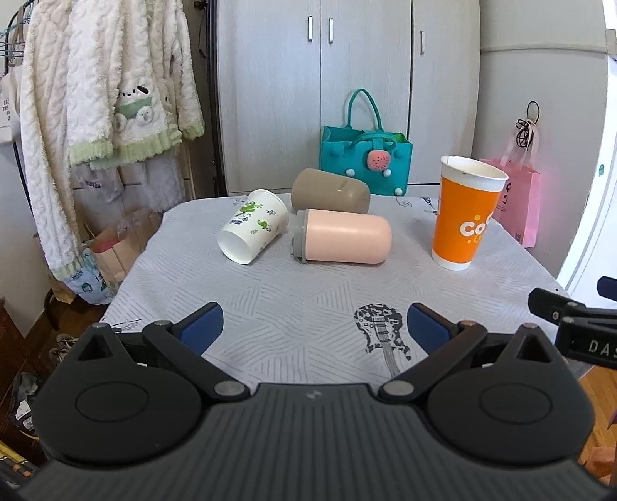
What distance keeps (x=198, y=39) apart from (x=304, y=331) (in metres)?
1.266

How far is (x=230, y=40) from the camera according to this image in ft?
2.506

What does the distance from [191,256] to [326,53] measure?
0.839 m

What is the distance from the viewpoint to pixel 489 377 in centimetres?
5.6

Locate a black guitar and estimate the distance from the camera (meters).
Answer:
(382, 335), 0.256 meters

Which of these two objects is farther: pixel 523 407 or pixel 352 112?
pixel 352 112

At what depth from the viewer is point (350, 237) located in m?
0.328

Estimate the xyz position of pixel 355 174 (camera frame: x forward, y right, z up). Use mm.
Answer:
(877, 136, 201)

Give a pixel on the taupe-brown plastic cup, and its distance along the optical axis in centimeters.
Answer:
(330, 190), 40.1 centimeters

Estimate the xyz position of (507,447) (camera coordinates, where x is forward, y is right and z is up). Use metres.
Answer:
(0.034, 0.037, -0.040)

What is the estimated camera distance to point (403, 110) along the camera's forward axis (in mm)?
974

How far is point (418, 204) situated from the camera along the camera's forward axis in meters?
0.521

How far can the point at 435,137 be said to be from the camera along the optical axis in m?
1.049

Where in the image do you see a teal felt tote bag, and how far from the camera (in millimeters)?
(364, 160), 847 millimeters

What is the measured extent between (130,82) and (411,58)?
36.66 inches

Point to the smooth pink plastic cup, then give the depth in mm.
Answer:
(343, 241), 328 mm

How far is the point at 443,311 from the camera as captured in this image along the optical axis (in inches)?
10.96

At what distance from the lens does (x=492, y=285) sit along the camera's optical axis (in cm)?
31.4

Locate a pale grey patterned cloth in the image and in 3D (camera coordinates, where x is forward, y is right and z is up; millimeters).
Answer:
(293, 305), at (290, -19, -68)

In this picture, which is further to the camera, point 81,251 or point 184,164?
point 184,164

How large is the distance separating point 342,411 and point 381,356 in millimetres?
200

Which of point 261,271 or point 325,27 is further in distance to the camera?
point 325,27
